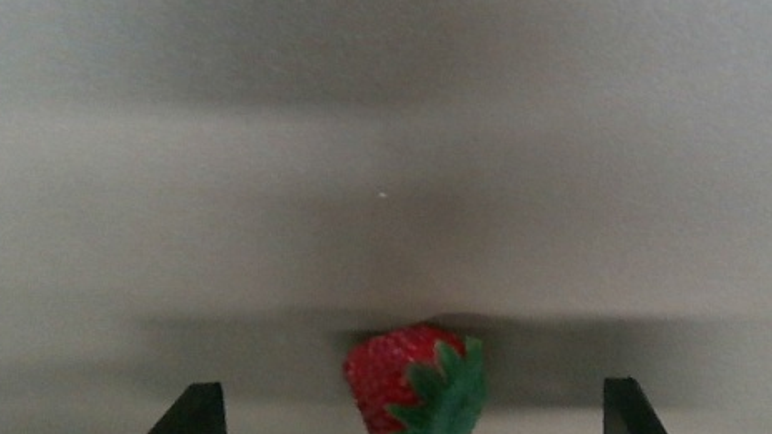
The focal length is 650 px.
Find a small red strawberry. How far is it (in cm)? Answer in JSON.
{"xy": [415, 379], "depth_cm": 15.1}
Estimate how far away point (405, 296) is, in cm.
16.4
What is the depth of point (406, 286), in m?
0.163
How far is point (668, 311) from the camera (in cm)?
16.0
